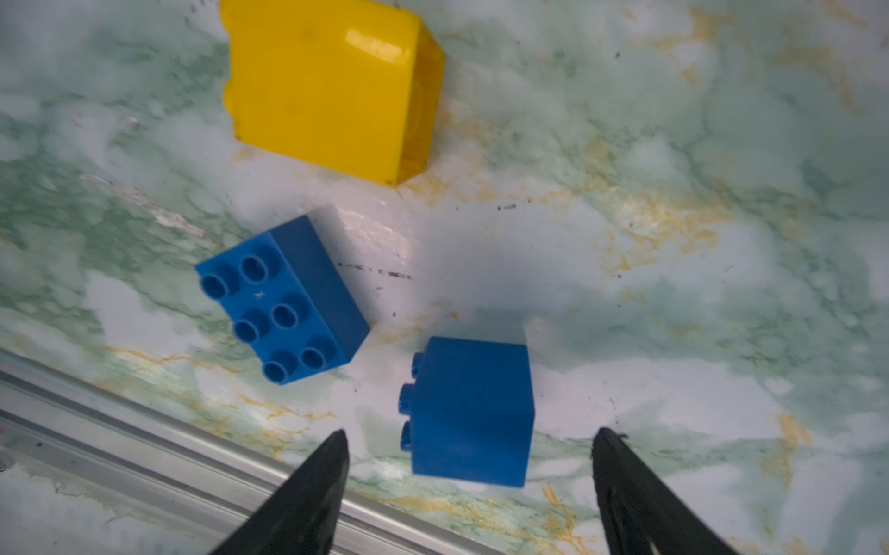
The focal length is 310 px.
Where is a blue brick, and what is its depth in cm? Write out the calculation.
Position in the image: (273, 280)
Opposite edges: (247, 240), (321, 371)
Span in the image = sqrt((321 - 247)**2 + (371 - 240)**2) = 150 px
Actual span ~ 4.6 cm
Distance from the camera = focal length * actual span / span in the image = 310 * 4.6 / 150 = 9.5 cm
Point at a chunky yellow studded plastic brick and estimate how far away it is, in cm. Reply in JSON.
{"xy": [331, 91], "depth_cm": 6.6}
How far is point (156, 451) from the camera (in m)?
0.165
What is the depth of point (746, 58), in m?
0.083
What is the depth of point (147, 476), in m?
0.174
